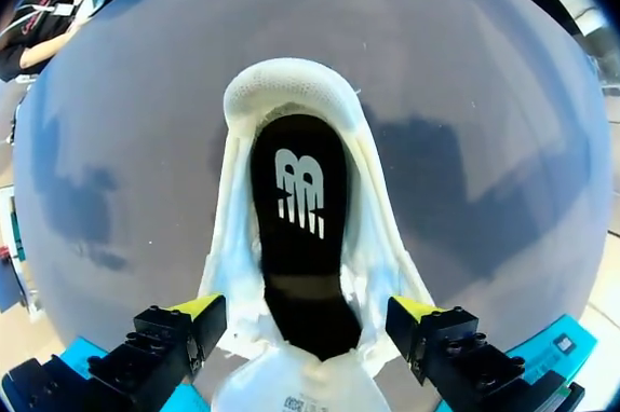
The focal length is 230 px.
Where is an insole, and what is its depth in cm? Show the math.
Position in the image: (288, 206)
Opposite edges: (260, 241), (342, 234)
Span in pixels = √((342 - 260)² + (241 - 234)²) = 82 px
Real span ≈ 5.5 cm
Distance = focal length × real span / span in pixels = 230 × 5.5 / 82 = 15.4 cm
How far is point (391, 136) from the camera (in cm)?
17.2
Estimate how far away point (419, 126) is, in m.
0.168
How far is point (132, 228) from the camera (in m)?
0.199
